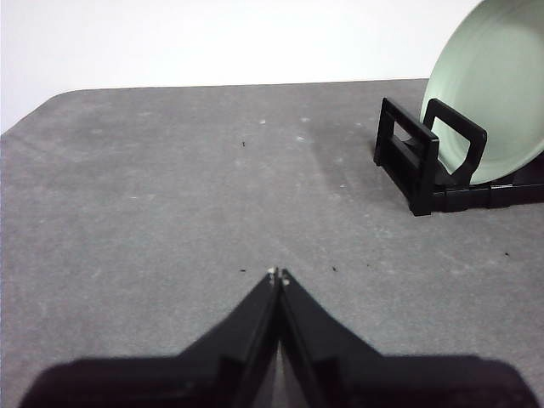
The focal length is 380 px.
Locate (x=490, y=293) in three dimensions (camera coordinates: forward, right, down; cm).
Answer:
(28.3, 15.4, 6.5)

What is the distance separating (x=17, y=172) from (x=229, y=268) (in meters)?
0.32

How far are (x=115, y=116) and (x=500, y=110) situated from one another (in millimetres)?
531

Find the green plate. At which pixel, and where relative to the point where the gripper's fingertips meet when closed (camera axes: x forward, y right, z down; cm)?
(493, 85), offset (26.5, 22.0, -14.9)

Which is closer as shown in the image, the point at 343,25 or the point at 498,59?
the point at 498,59

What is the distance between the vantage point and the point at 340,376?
0.05 meters

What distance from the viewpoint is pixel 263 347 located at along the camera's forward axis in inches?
3.66

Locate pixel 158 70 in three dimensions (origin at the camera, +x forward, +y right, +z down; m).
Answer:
(0.727, -0.225, -0.251)

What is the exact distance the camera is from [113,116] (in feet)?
2.00

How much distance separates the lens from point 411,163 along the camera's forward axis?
380mm

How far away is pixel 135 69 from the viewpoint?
2.367 feet

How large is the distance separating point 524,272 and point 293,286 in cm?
26.6

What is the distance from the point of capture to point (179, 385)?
5.2 cm

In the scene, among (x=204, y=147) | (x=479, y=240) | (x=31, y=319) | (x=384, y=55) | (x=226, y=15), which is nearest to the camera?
(x=31, y=319)

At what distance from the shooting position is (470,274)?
300 mm

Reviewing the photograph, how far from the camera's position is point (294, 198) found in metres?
0.40

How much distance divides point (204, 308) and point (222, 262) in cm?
4.9

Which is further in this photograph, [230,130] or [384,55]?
[384,55]
